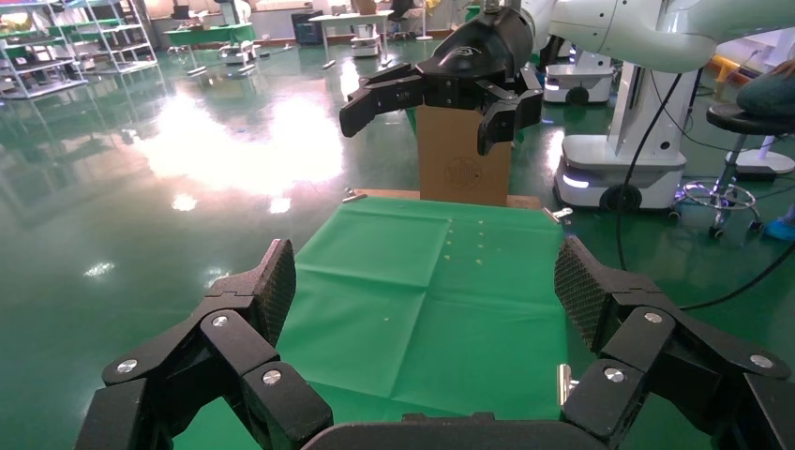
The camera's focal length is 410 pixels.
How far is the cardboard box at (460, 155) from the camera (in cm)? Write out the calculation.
Real span ≈ 39.0 cm
Edges: (418, 152), (510, 159)
Span in the image = sqrt((510 - 418)^2 + (159 - 152)^2) = 92 px
Depth = focal length * real span / span in the image = 410 * 39.0 / 92 = 173.8 cm
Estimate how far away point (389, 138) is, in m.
3.356
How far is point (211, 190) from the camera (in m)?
2.645
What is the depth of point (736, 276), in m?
1.768
